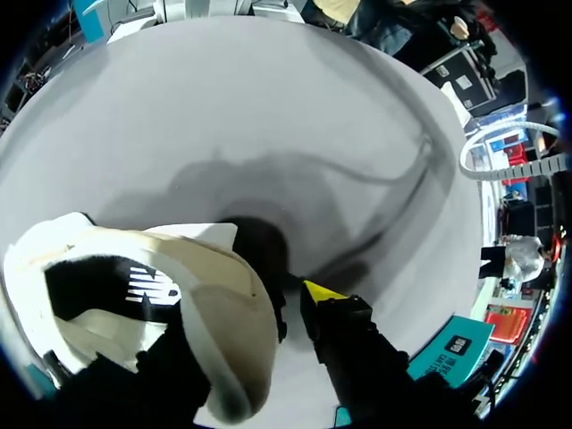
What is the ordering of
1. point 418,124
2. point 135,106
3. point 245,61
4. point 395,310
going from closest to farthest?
point 135,106 → point 245,61 → point 395,310 → point 418,124

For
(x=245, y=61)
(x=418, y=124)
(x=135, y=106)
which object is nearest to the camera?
(x=135, y=106)

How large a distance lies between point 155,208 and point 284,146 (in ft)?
0.407

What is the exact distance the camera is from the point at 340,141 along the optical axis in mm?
182

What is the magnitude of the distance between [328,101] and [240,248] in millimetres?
181

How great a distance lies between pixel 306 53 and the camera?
0.183m

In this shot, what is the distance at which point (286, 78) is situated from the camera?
17.1 cm

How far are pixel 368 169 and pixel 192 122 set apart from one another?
0.185 metres

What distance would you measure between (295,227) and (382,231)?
105 mm

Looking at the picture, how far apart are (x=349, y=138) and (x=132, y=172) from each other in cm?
21.8

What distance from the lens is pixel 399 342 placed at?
197 millimetres

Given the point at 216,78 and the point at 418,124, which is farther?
the point at 418,124

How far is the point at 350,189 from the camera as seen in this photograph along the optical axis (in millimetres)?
180

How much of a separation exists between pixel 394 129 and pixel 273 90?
0.177 metres

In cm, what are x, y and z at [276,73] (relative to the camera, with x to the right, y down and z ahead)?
(-0.4, -15.5, 16.8)

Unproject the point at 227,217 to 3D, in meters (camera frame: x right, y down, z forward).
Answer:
(-0.042, 0.003, 0.146)

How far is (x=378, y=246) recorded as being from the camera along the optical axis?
187 mm

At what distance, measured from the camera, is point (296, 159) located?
6.53 inches

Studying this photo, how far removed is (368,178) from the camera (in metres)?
0.189

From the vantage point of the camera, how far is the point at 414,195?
21.3 cm

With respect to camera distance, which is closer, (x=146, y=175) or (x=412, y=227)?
(x=146, y=175)

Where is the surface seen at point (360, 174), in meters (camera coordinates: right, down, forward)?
(0.086, -0.042, 0.186)

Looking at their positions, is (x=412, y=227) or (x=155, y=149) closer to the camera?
(x=155, y=149)
